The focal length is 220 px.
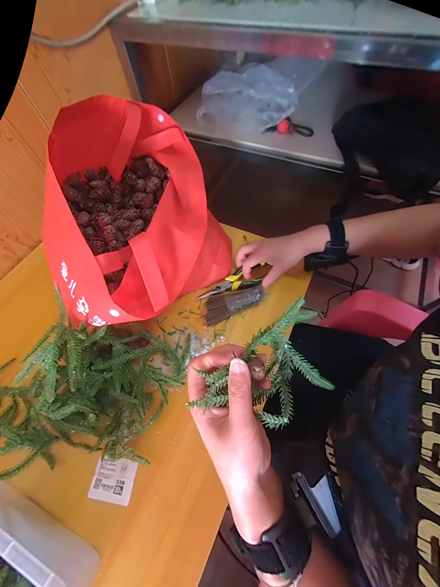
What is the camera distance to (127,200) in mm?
433

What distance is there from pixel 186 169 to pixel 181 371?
340mm

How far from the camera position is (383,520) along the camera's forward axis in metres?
0.159

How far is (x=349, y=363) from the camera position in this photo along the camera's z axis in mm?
452

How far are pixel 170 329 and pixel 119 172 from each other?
12.12 inches

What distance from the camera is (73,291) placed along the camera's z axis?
0.288 m

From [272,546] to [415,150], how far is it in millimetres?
639

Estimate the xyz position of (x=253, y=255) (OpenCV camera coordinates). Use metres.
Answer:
(0.061, -0.070, 0.402)

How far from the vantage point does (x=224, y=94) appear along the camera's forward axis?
0.548 meters

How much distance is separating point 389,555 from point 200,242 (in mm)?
343

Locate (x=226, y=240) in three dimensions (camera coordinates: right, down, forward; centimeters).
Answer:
(1.3, -11.0, 44.9)

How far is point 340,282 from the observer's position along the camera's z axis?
33.52 inches

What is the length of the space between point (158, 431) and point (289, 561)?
21.8cm

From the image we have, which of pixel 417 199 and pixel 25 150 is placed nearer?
pixel 25 150

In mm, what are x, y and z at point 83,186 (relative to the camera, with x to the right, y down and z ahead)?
(-258, -203, 409)

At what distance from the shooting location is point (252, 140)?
58.2 cm

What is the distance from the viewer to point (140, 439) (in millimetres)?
322

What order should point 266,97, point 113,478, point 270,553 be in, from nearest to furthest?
point 270,553 < point 113,478 < point 266,97

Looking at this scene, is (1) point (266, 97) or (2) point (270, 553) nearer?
(2) point (270, 553)

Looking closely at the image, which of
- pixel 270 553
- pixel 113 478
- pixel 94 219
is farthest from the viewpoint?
pixel 94 219

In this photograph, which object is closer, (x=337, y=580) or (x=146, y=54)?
(x=337, y=580)

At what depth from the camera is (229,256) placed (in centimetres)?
43.8

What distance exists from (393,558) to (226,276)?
37.1cm
